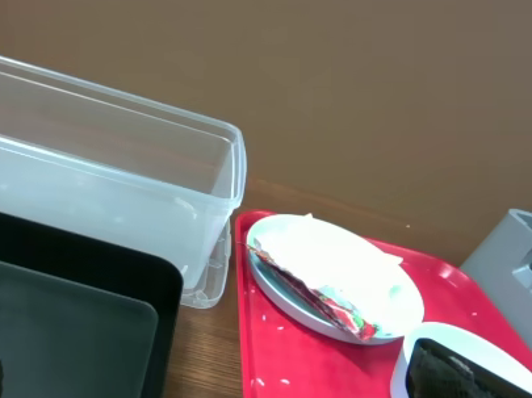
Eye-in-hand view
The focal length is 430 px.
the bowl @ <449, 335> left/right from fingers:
right: 19.9 cm
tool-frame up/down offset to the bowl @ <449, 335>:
down: 17.1 cm
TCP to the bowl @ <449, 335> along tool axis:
19.4 cm
